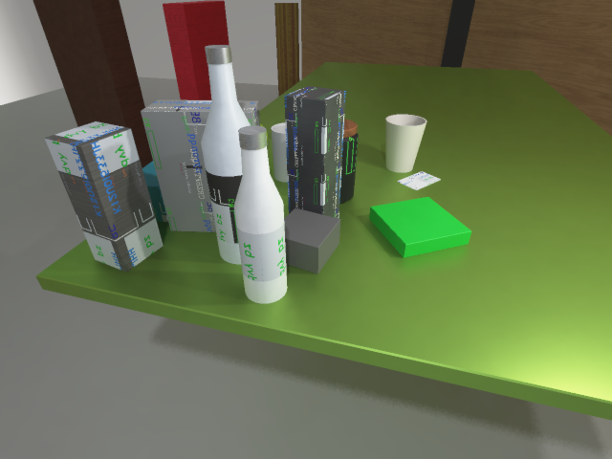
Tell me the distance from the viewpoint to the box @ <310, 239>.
535 mm
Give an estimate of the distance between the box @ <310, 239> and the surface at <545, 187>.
569 mm
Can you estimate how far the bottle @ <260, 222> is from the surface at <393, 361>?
229 mm
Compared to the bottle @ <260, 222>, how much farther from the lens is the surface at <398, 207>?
235 mm
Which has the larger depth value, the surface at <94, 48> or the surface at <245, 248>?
the surface at <94, 48>
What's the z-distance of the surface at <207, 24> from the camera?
2060 mm
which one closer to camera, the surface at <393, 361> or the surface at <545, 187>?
the surface at <393, 361>
